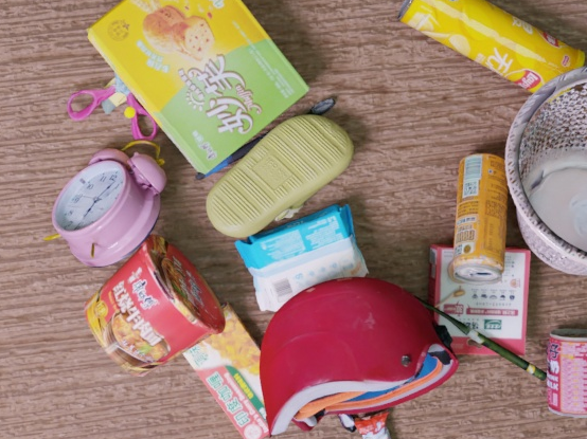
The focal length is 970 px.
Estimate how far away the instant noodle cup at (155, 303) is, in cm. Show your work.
Edge pixels: (97, 342), (197, 270)
Physical span parallel to the image plane ~ 13.9 cm
Span in pixels = sqrt((197 - 97)**2 + (342 - 270)**2) = 123 px
Depth = focal length * physical span / span in pixels = 970 * 13.9 / 123 = 109.6 cm
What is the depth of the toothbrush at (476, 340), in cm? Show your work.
Edge pixels: (419, 300), (546, 378)
Physical span parallel to the image plane ~ 17.3 cm
Span in pixels = sqrt((546 - 419)**2 + (378 - 300)**2) = 149 px
Depth = focal length * physical span / span in pixels = 970 * 17.3 / 149 = 112.6 cm
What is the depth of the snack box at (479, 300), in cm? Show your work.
Edge pixels: (523, 248), (523, 355)
Physical span parallel to the image plane ~ 12.9 cm
Span in pixels = 355 - 248 = 107 px
Depth = focal length * physical span / span in pixels = 970 * 12.9 / 107 = 116.9 cm
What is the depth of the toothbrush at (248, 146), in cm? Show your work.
Edge pixels: (196, 177), (337, 99)
Physical span parallel to the image plane ~ 19.0 cm
Span in pixels = sqrt((337 - 196)**2 + (177 - 99)**2) = 161 px
Depth = focal length * physical span / span in pixels = 970 * 19.0 / 161 = 114.5 cm
